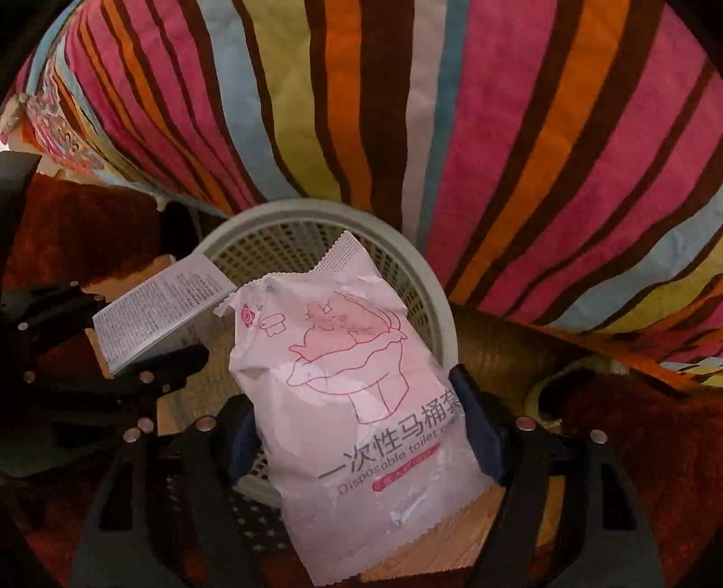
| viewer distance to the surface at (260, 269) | 26.8 centimetres |
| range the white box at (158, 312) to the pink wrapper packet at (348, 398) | 10.5 centimetres |
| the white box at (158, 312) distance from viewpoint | 10.9 centimetres |
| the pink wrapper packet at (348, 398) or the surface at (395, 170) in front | the pink wrapper packet at (348, 398) |
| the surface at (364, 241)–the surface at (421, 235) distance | 4.6 centimetres |
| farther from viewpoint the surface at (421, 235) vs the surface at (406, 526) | the surface at (421, 235) |
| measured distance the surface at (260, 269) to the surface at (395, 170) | 18.7 centimetres |
